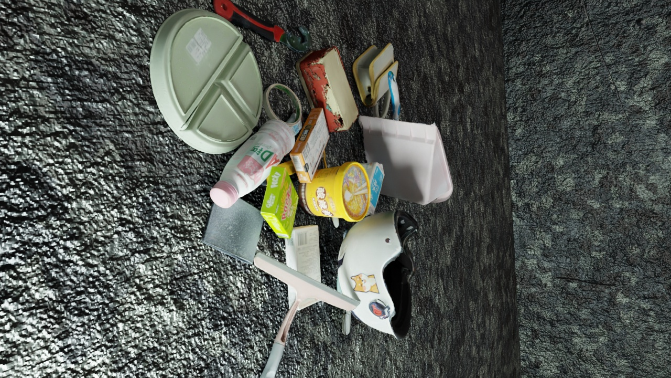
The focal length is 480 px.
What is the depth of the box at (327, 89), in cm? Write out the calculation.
Edges: (314, 51), (341, 131)
Real size ≈ 18.0 cm
Size in pixels = √((341 − 314)² + (131 − 51)²) = 84 px
Distance = focal length × real size / size in pixels = 480 × 18.0 / 84 = 102.9 cm
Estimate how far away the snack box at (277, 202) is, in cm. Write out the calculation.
Edges: (287, 168), (274, 232)
Real size ≈ 11.5 cm
Size in pixels = √((287 − 274)² + (232 − 168)²) = 65 px
Distance = focal length × real size / size in pixels = 480 × 11.5 / 65 = 84.9 cm
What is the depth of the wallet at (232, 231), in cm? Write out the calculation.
Edges: (242, 200), (226, 254)
Real size ≈ 9.4 cm
Size in pixels = √((242 − 226)² + (254 − 200)²) = 56 px
Distance = focal length × real size / size in pixels = 480 × 9.4 / 56 = 80.6 cm
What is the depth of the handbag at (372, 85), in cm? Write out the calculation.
Edges: (391, 43), (374, 116)
Real size ≈ 19.4 cm
Size in pixels = √((391 − 374)² + (116 − 43)²) = 75 px
Distance = focal length × real size / size in pixels = 480 × 19.4 / 75 = 124.2 cm
